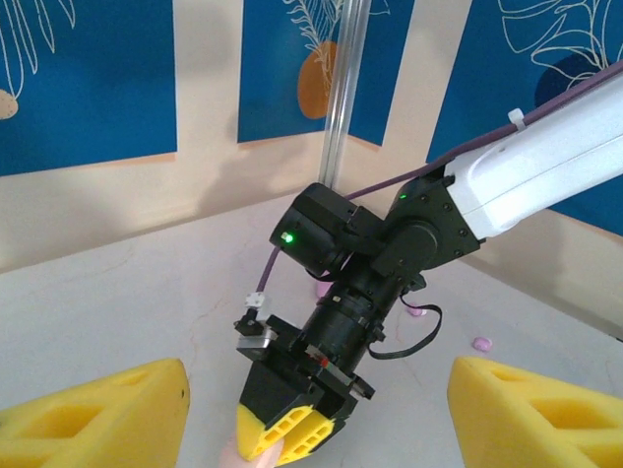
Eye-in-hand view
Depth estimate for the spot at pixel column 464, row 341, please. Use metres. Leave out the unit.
0.525
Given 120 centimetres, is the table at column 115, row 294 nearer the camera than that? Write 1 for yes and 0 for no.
1
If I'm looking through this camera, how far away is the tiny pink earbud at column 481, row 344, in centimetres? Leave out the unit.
51.1
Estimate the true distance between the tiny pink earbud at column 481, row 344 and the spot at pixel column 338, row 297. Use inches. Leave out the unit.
11.4
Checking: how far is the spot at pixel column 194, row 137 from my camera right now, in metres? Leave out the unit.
0.671
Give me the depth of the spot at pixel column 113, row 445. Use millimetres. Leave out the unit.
62
